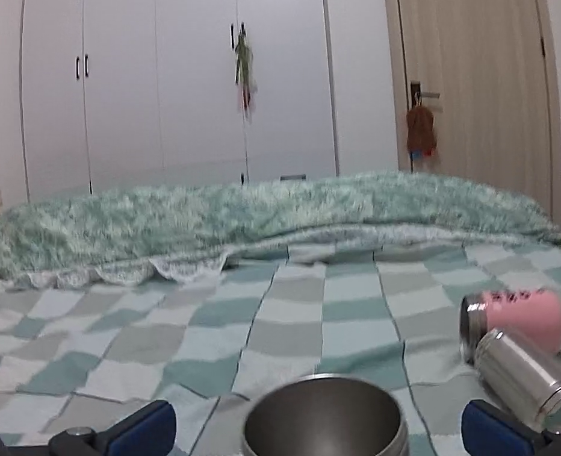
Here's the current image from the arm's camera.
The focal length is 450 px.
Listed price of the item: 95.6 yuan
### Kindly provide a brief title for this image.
Metal Containers on a Checkered Bed

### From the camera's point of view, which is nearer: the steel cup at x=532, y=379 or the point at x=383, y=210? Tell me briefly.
That's the steel cup at x=532, y=379.

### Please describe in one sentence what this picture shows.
The picture shows metallic cylindrical containers, one of them partly pink, on a checkered bed covering, with a ruffled green bedspread, white wardrobes and a wooden door behind them.

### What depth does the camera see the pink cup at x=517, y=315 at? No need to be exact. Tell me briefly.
About 421 millimeters.

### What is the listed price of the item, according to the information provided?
The listed price of the item is 95.6 yuan.

